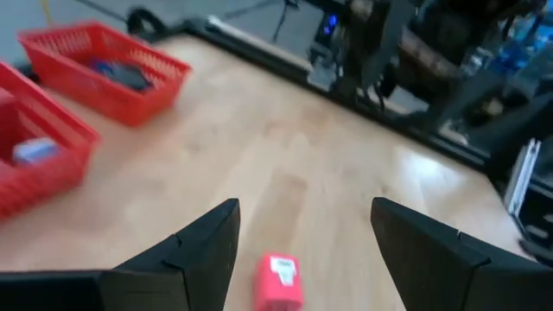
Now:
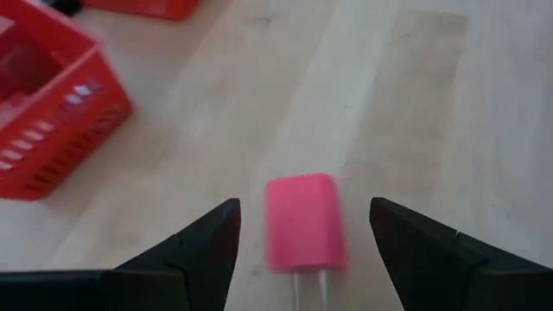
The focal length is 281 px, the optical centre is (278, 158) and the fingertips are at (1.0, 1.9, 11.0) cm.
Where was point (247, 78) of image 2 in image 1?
[178, 183]
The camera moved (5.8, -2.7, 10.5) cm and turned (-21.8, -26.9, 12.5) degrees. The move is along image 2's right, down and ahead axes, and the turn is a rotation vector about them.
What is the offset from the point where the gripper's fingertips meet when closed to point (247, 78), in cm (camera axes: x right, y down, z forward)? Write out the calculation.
Same point in image 1: (178, 183)
Lens distortion: small
Without the rotation = (178, 183) rotated by (21.8, 26.9, -12.5) degrees = (309, 80)
Parallax in x = 309 − 247 = 62 px
Pixels from centre = 309 − 278 = 31 px
Depth = (focal length × move right − pixels from centre × move ahead) / parallax = (281 × 5.8 − 31 × 10.5) / 62 = (1629.8 − 325.5) / 62 = 1304.3 / 62 = 21.0 cm
Right of the camera = (x − centre x) × depth / focal length = (247 − 278) × 21.0 / 281 = -2.3 cm
Down from the camera = (y − centre y) × depth / focal length = (78 − 158) × 21.0 / 281 = -6.0 cm
From the fingertips = (right, down, depth) − fingertips = (-2.3, -6.0, 21.0) − (1.0, 1.9, 11.0) = (-3.3, -7.9, 10.0) cm
Between the fingers? no
